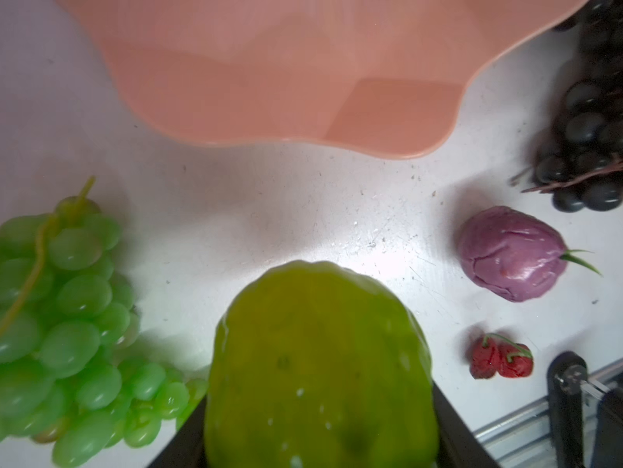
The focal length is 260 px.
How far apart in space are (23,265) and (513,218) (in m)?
0.245

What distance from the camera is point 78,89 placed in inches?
5.50

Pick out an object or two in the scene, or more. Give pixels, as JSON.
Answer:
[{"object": "green ball", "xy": [319, 365]}]

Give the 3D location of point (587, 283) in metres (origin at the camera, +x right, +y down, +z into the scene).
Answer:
(0.247, 0.042, 0.226)

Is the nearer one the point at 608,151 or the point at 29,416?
the point at 29,416

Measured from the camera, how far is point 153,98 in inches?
3.60

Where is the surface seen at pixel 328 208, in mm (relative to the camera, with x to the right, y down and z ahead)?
(12, -16, 175)

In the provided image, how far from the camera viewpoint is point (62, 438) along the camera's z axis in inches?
5.00

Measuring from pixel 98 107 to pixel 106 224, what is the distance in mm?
60

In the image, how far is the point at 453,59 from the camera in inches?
4.78

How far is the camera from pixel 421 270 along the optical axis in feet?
0.647

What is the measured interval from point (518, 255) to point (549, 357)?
166mm

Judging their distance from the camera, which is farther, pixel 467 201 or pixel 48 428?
pixel 467 201

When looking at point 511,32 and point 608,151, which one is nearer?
point 511,32

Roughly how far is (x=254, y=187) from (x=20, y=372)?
12.4 centimetres

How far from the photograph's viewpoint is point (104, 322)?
0.414 ft

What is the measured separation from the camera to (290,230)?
17.4cm

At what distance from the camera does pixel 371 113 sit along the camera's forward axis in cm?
11.6
